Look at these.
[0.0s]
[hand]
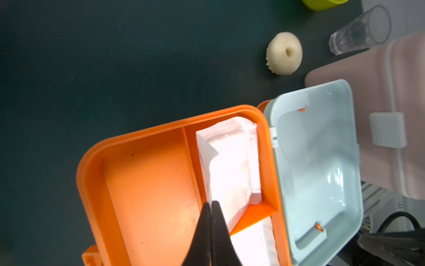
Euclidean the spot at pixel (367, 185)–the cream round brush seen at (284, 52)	16 inches
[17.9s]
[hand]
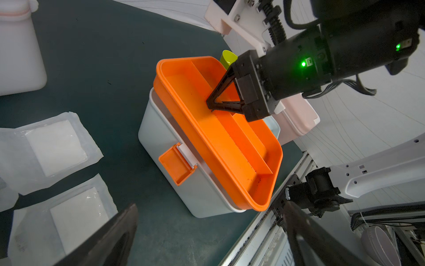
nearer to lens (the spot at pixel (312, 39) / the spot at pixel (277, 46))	the spot at pixel (312, 39)
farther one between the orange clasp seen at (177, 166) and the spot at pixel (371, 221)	the spot at pixel (371, 221)
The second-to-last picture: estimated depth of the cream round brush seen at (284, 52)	10 inches
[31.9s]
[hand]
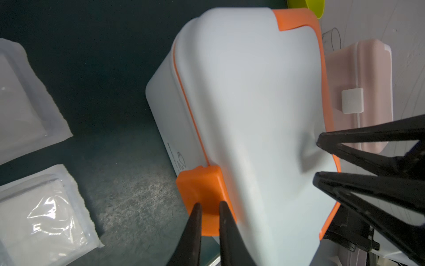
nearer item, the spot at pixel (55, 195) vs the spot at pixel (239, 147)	the spot at pixel (239, 147)
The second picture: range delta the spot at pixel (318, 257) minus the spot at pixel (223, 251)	-9 inches
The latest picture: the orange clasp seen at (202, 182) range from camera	4 inches
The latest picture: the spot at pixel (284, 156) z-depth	4 inches
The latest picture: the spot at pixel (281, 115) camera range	4 inches
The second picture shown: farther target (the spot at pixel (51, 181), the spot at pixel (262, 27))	the spot at pixel (51, 181)
